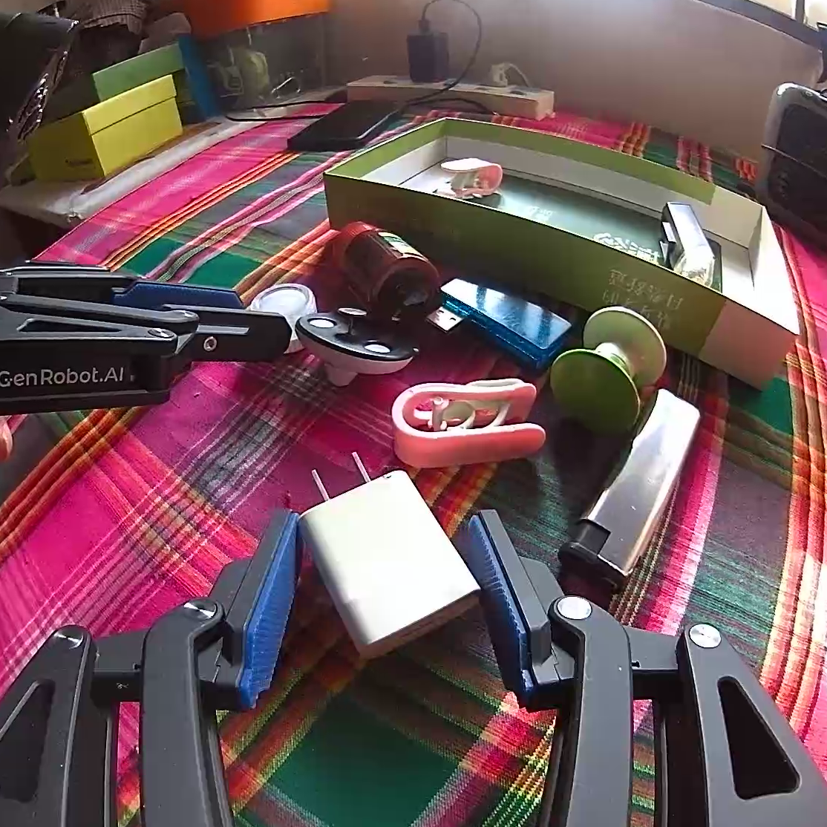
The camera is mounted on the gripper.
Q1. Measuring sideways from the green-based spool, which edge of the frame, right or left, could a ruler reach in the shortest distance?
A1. right

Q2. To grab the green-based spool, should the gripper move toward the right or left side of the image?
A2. right

